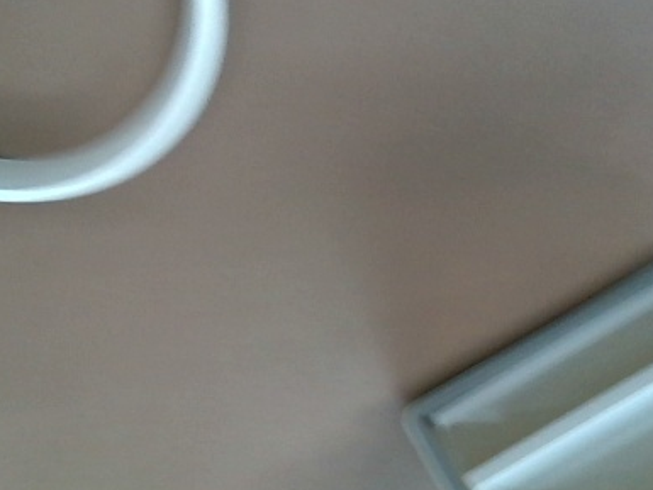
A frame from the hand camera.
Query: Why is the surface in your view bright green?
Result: The surface isn't bright green; it is a dull greyish brown.
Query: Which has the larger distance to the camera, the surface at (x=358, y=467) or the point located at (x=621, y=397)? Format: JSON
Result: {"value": "surface at (x=358, y=467)"}
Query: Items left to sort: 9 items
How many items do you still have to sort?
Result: 9 items
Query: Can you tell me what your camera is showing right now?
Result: I see a blurry view of a plain brownish surface, with part of a curved white object in one corner and part of a pale, straight-edged object that looks like a tray or box in the opposite corner.
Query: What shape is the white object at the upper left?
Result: It is curved, like part of a ring or round rim.
